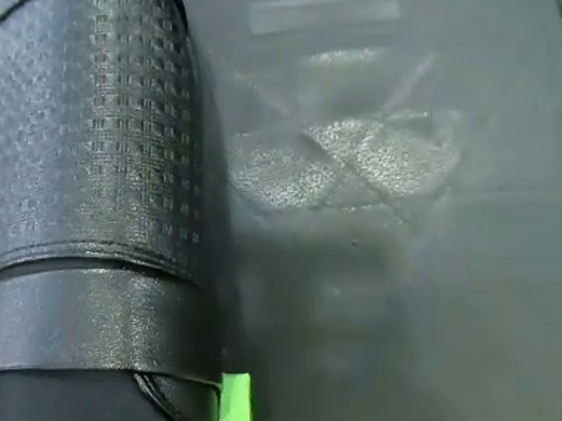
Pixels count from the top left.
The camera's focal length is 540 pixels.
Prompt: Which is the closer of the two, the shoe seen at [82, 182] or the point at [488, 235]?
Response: The shoe seen at [82, 182]

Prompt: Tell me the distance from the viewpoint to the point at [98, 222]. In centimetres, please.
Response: 11.0 centimetres

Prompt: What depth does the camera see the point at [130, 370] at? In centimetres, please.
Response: 10.2 centimetres

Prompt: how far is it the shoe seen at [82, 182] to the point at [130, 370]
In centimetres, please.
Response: 4.2 centimetres

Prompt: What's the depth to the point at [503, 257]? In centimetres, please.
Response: 20.7 centimetres

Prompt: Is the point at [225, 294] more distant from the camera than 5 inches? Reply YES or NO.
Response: YES

